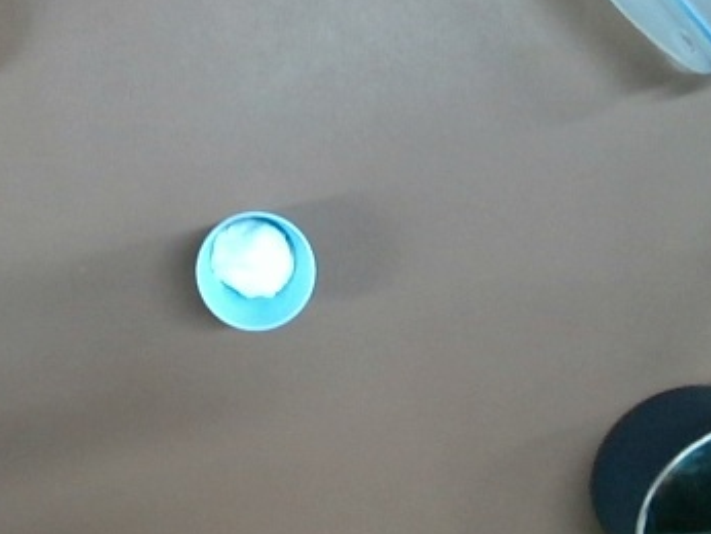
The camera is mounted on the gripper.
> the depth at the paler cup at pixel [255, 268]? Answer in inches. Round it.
About 22 inches.
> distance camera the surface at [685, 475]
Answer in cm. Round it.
About 62 centimeters.
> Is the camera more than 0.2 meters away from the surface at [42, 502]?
Yes.
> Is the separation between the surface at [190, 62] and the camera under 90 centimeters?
Yes.
